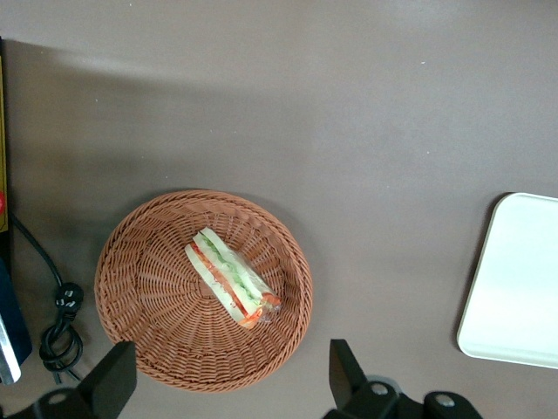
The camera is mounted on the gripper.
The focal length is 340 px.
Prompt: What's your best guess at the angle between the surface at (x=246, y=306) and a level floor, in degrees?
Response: About 39 deg.

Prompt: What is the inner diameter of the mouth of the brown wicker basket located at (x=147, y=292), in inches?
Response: About 11 in.

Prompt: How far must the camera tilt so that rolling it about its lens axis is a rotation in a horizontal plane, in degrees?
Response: About 10 deg.

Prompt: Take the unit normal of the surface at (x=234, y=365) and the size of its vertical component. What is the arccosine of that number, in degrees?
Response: About 54 deg.

